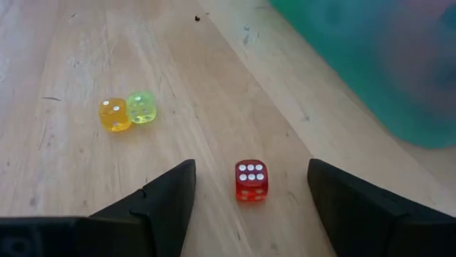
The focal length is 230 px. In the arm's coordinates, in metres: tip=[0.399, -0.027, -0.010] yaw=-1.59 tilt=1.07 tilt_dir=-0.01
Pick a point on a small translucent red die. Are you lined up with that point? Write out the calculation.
Small translucent red die: pixel (251, 179)
Going straight down, the gripper lands at: (251, 169)
Gap right in the image ~ -0.001 m
Gap up in the image ~ -0.011 m
Image right, in the arm's axes = (cos(yaw), sin(yaw)) = (cos(-1.59), sin(-1.59)) = (-0.019, -1.000)
Image up, in the arm's axes = (-sin(yaw), cos(yaw)) = (1.000, -0.019)
Move = gap right * image right + gap up * image up = -0.001 * (-0.019, -1.000) + (-0.011) * (1.000, -0.019) = (-0.011, 0.001) m
New position = tip + move = (0.399, -0.027) + (-0.011, 0.001) = (0.388, -0.026) m
Distance to move = sqrt((-0.011)**2 + 0.001**2) = 0.011 m
Lined up (within 0.02 m)? 0.011 < 0.02, so yes
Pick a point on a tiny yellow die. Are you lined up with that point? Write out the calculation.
Tiny yellow die: pixel (115, 113)
Going straight down, the gripper lands at: (251, 169)
Gap right in the image ~ -0.069 m
Gap up in the image ~ 0.027 m
Image right, in the arm's axes = (cos(yaw), sin(yaw)) = (cos(-1.59), sin(-1.59)) = (-0.019, -1.000)
Image up, in the arm's axes = (-sin(yaw), cos(yaw)) = (1.000, -0.019)
Move = gap right * image right + gap up * image up = -0.069 * (-0.019, -1.000) + 0.027 * (1.000, -0.019) = (0.028, 0.068) m
New position = tip + move = (0.399, -0.027) + (0.028, 0.068) = (0.427, 0.041) m
Distance to move = sqrt(0.028**2 + 0.068**2) = 0.074 m
Lined up (within 0.02 m)? 0.074 >= 0.02, so no
